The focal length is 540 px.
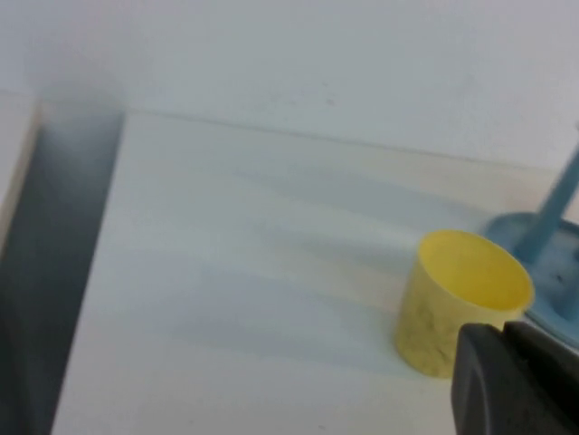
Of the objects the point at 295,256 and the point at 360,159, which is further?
the point at 360,159

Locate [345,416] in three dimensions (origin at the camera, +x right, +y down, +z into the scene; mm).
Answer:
(39, 128, 366)

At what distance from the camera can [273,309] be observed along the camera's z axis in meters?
0.428

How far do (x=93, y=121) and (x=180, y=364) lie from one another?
37.8 centimetres

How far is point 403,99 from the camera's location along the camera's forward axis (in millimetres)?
649

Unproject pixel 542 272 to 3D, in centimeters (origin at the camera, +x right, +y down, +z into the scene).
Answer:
(25.4, 4.7, 54.7)

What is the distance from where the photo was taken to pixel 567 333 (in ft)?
1.574

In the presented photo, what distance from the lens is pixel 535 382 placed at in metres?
0.086

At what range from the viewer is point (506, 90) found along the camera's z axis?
2.131 feet

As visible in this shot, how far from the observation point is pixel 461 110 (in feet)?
2.174

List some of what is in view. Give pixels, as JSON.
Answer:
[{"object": "yellow cup", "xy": [462, 299]}]

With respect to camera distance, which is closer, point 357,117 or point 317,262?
point 317,262

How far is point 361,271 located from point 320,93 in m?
0.247

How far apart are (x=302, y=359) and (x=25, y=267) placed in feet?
1.743

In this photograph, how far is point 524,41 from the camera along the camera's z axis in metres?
0.614

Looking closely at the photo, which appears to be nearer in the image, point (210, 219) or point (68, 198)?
point (210, 219)

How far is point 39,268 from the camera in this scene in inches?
30.35

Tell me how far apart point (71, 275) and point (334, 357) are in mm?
510
